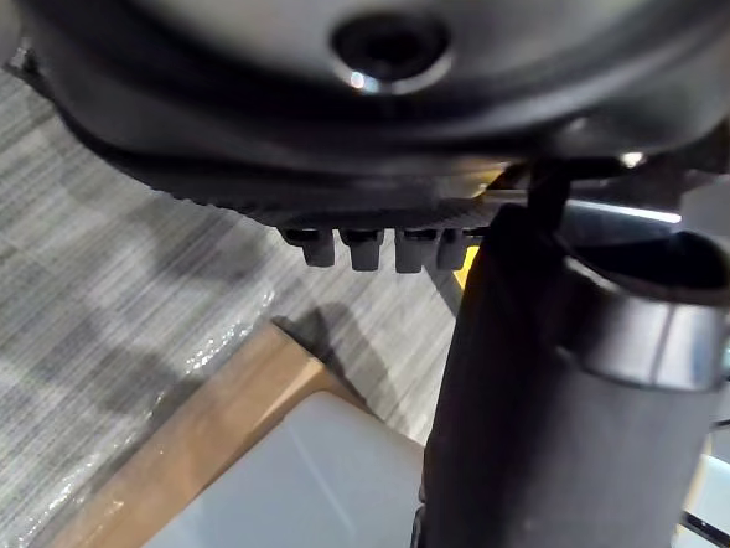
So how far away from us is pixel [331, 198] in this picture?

Approx. 6.8cm

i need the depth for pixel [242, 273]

Approx. 70.4cm

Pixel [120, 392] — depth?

Approx. 64.6cm

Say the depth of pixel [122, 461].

Approx. 63.0cm

